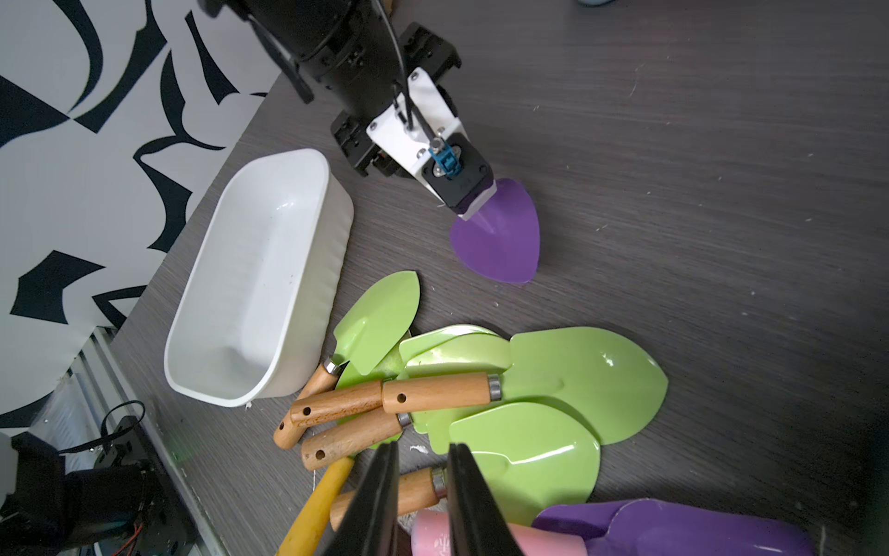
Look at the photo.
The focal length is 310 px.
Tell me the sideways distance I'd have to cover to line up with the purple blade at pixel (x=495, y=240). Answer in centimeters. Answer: 4.5 cm to the right
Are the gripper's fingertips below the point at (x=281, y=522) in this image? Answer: no
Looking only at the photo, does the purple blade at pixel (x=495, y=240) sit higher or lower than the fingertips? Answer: higher
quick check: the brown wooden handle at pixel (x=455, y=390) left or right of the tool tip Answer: right
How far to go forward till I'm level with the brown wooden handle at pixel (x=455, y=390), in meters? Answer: 0.105 m
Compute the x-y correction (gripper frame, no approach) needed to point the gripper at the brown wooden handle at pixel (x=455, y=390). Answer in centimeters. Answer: 1.8 cm to the right / 7.8 cm down
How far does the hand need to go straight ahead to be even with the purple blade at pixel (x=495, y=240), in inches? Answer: 5.7 in
